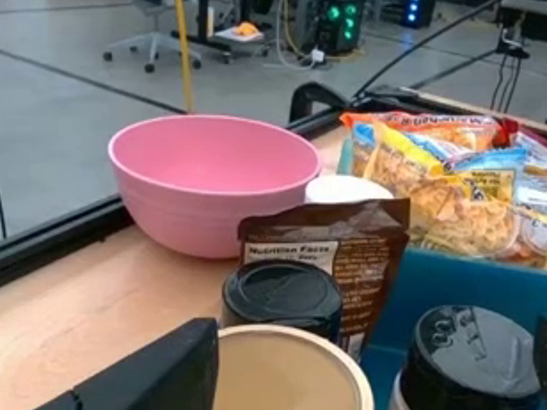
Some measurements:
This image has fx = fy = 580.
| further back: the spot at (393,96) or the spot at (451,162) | the spot at (393,96) |
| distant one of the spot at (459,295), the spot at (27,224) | the spot at (27,224) |
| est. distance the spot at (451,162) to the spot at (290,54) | 489.0 cm |
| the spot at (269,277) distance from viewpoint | 22.0 cm |
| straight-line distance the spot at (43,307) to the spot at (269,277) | 20.0 cm |
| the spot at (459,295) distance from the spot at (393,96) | 54.0 cm |
